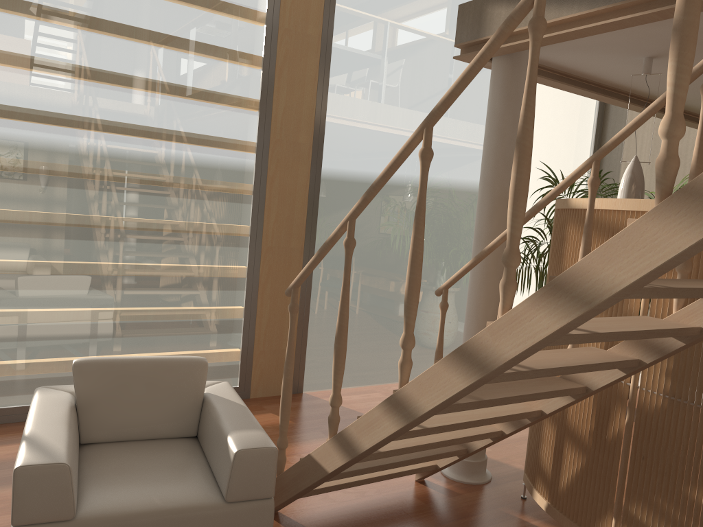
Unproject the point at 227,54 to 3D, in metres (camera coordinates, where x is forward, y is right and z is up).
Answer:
(4.22, -0.86, 1.45)

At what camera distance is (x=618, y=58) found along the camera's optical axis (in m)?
3.45

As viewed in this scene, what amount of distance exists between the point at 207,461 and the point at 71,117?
2365mm

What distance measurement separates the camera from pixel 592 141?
257 inches

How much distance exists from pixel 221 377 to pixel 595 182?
3.02 m

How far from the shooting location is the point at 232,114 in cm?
429

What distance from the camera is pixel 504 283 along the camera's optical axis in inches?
67.8

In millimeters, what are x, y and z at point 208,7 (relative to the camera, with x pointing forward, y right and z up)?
(4111, -966, 1727)

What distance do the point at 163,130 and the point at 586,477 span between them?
3.24 metres

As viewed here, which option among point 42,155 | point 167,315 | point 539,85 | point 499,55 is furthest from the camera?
point 539,85

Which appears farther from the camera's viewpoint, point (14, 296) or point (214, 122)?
point (214, 122)

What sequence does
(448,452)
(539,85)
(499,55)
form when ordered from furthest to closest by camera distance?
1. (539,85)
2. (499,55)
3. (448,452)

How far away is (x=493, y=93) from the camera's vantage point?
338 cm

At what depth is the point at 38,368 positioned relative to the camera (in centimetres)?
381

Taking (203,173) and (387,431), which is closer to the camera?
(387,431)

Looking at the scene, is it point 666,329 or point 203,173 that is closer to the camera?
point 666,329

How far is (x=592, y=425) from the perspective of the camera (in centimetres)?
274

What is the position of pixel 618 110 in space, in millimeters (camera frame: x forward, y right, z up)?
(6423, 2814, 1612)

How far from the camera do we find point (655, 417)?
246 cm

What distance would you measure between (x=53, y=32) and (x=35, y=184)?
0.91 m

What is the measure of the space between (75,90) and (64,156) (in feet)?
1.35

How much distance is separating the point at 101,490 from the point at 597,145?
601cm

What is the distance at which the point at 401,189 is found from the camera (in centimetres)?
521
